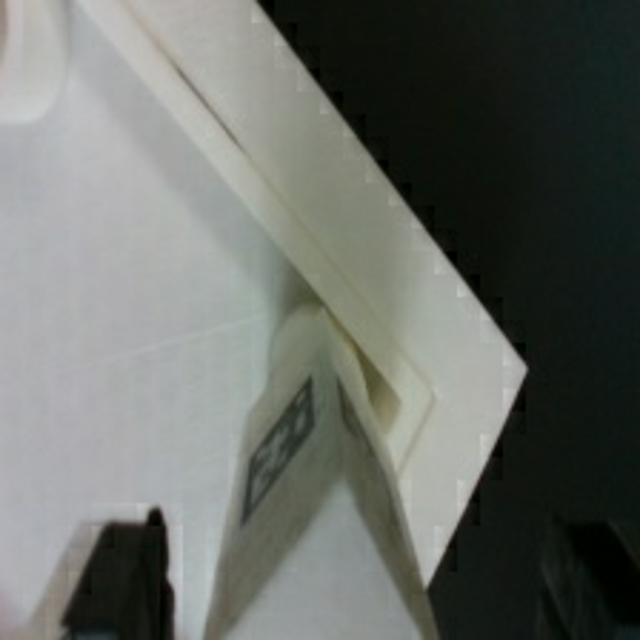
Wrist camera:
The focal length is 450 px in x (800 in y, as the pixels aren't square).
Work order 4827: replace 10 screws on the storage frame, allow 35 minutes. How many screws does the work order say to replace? The work order says to replace 10 screws.
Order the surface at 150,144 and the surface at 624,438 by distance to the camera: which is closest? Pretty sure it's the surface at 150,144.
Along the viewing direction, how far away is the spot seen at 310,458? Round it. Around 3 in.
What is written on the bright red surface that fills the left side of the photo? The surface on the left isn't red; it is white or pale grey, and no writing can be seen on it.
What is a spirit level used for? It is used to check whether a surface is level or upright.
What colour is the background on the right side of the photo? It is very dark, close to black.
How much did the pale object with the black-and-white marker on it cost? The photo doesn't show its price, so I can't tell.
